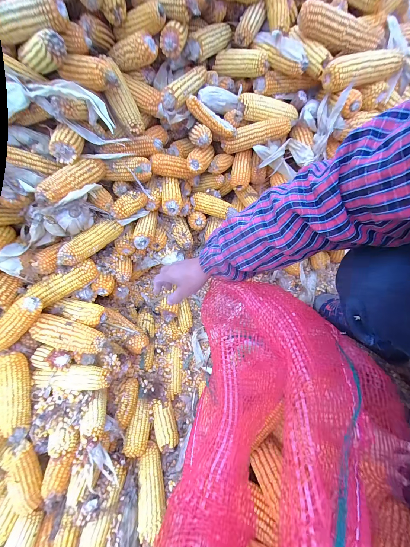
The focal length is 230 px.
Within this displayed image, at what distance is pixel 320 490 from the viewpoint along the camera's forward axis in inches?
6.38

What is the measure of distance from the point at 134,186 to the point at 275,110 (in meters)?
0.360

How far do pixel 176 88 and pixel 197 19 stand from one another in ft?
0.360

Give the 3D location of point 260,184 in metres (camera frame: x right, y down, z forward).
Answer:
(0.150, -0.243, 0.627)

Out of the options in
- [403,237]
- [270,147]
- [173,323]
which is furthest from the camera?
[173,323]

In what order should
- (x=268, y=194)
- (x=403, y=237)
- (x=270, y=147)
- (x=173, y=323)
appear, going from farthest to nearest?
1. (x=173, y=323)
2. (x=270, y=147)
3. (x=268, y=194)
4. (x=403, y=237)

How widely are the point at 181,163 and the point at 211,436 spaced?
54.8 centimetres

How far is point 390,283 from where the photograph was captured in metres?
0.276

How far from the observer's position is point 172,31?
0.416 meters

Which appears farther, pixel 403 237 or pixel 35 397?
pixel 35 397

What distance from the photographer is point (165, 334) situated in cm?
62.7

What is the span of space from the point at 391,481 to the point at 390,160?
0.447 meters

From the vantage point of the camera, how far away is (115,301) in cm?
60.5

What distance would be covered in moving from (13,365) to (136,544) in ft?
1.366

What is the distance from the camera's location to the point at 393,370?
548 mm

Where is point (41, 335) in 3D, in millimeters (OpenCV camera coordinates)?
(-300, 114, 422)

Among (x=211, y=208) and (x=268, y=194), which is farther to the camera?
(x=211, y=208)

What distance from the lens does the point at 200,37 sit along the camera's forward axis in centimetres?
45.9

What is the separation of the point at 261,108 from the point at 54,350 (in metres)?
0.659

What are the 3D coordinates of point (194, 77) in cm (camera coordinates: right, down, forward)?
(-2.3, -41.5, 48.9)

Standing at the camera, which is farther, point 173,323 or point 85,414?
point 173,323

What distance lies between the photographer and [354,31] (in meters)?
0.401

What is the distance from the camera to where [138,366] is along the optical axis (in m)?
0.555
